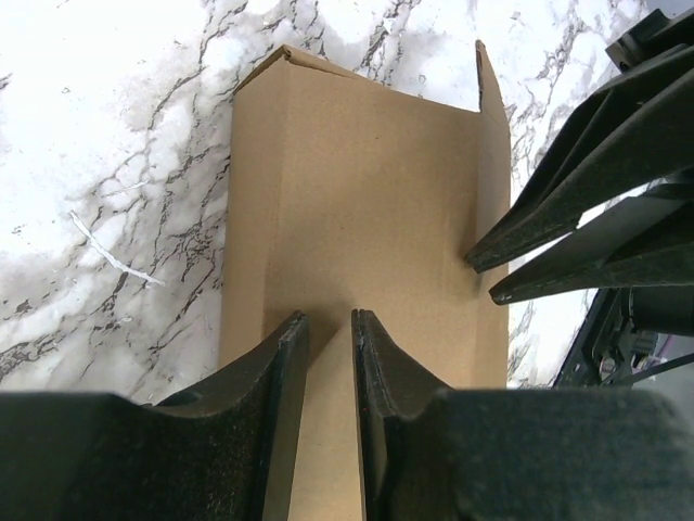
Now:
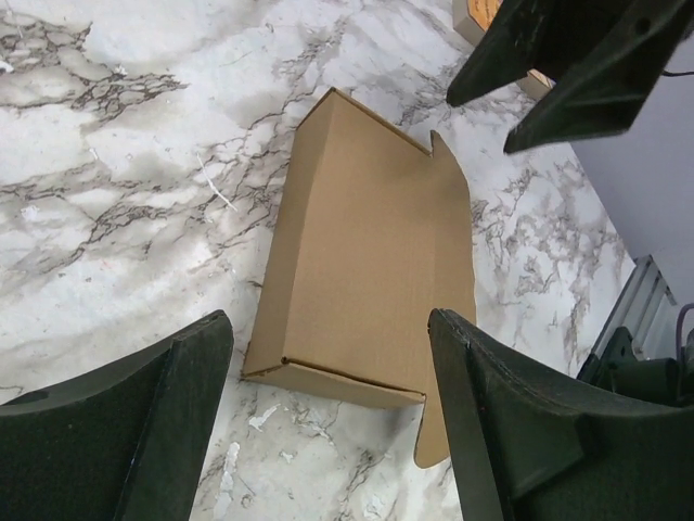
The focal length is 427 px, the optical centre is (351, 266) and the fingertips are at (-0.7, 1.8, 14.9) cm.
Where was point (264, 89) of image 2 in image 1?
[160, 32]
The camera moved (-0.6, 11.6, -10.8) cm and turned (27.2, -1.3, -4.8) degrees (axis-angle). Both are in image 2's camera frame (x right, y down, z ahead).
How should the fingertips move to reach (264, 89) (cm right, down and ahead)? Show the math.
Match in image 1: (160, 32)
Lens distortion: small
Corrected for the turn = (160, 32) rotated by (-27.2, 1.3, 4.8) degrees = (205, 243)
Disparity in y = 243 - 89 = 154 px
Pixels from centre = 243 - 266 = -23 px
Depth = (focal length * move down - pixels from centre * move ahead) / disparity = (427 * 11.6 - (-23) * (-10.8)) / 154 = (4953.2 - 248.4) / 154 = 4704.8 / 154 = 30.6 cm
Right of the camera = (x - centre x) * depth / focal length = (264 - 351) * 30.6 / 427 = -6.2 cm
Down from the camera = (y - centre y) * depth / focal length = (89 - 266) * 30.6 / 427 = -12.7 cm
Offset = (right, down, depth) - fingertips = (-6.2, -12.7, 30.6) - (-0.7, 1.8, 14.9) = (-5.5, -14.5, 15.7) cm
Between the fingers? no
